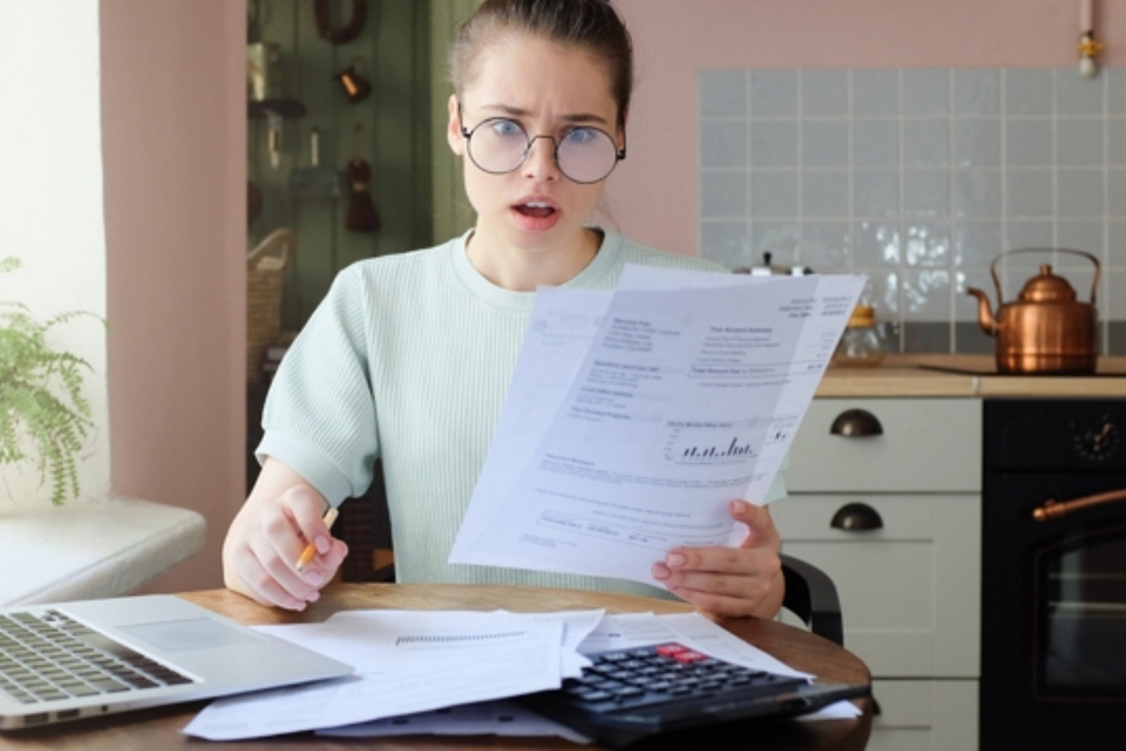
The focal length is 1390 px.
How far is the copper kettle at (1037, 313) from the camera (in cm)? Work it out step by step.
Opposite edges: (965, 290), (1097, 289)
Actual size ≈ 26.1 cm
Size in pixels = √((1097 − 965)² + (290 − 289)²) = 132 px
Distance from the camera = focal length × actual size ÷ size in pixels = 1390 × 26.1 ÷ 132 = 274.8 cm
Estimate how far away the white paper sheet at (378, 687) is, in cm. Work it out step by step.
Opposite edges: (183, 729), (589, 661)
Actual size ≈ 25.9 cm
Size in pixels = √((589 − 183)² + (729 − 661)²) = 412 px
Distance from the camera = focal length × actual size ÷ size in pixels = 1390 × 25.9 ÷ 412 = 87.4 cm
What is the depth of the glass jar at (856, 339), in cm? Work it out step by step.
Opposite edges: (859, 303), (859, 366)
Actual size ≈ 13.7 cm
Size in pixels = 366 − 303 = 63 px
Distance from the camera = focal length × actual size ÷ size in pixels = 1390 × 13.7 ÷ 63 = 302.3 cm
